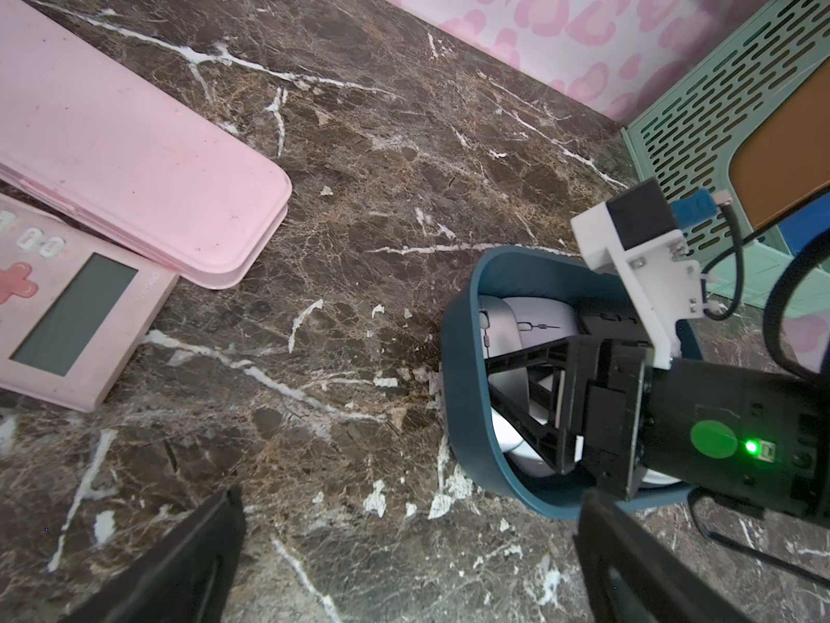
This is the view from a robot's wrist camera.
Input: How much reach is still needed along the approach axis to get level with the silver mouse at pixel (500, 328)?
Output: The silver mouse at pixel (500, 328): 17.1 centimeters.
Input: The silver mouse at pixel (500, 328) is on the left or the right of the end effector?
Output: Confirmed: right.
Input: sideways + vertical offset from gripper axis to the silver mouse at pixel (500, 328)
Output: Move the gripper 7.1 centimeters right and 4.5 centimeters down.
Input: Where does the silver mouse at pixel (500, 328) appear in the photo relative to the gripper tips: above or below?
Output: The silver mouse at pixel (500, 328) appears above the gripper tips in the photo.
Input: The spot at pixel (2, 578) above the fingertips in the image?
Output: No.
